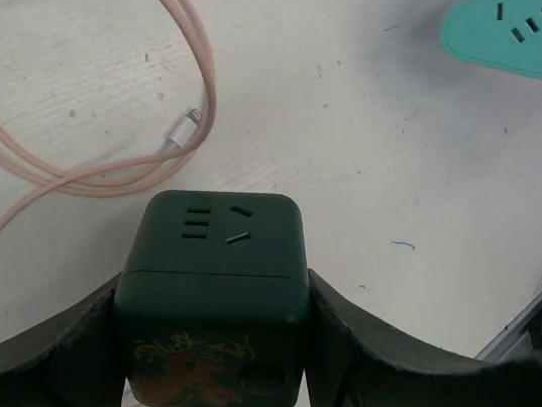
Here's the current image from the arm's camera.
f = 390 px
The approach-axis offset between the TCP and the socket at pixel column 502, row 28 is 11.3 cm.
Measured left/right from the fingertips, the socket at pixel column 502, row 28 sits 13.8 cm to the right.
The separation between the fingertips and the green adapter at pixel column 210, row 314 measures 4.7 cm.
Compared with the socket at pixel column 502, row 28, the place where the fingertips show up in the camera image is lower.
